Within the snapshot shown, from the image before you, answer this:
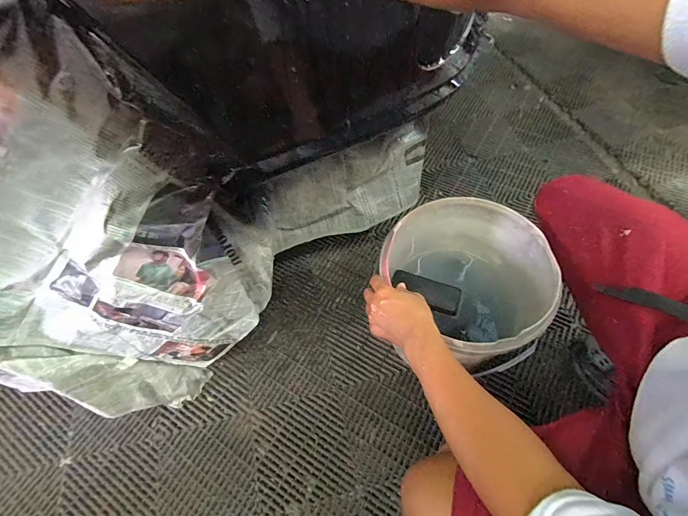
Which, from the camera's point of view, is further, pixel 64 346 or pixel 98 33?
pixel 64 346

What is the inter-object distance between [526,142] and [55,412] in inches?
60.62

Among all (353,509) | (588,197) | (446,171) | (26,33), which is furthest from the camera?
(446,171)

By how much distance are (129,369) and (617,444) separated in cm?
80.3

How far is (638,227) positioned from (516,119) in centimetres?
86.6

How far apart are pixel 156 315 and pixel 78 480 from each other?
0.521m

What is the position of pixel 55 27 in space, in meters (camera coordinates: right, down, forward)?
(-0.237, -0.190, 0.281)

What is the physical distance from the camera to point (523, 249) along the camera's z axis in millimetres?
655

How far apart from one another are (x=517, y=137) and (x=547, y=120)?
129 millimetres

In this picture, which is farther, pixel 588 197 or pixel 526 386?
pixel 526 386

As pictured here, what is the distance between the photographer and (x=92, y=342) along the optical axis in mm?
578

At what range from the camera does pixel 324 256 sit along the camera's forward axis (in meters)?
0.989

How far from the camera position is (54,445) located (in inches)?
29.67

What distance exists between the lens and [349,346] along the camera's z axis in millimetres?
842

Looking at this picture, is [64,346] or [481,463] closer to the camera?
[481,463]

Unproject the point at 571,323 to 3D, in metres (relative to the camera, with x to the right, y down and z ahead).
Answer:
(0.554, 0.160, 0.830)

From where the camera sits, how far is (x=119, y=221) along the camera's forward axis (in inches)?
14.47

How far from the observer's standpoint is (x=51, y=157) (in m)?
0.327

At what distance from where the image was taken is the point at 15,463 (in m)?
0.730

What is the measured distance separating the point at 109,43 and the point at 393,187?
1.905 ft

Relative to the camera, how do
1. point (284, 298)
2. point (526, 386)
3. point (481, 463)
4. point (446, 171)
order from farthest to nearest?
1. point (446, 171)
2. point (284, 298)
3. point (526, 386)
4. point (481, 463)

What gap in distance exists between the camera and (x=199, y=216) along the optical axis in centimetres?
40.6

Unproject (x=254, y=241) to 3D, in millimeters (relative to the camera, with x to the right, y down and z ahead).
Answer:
(-159, -29, 603)
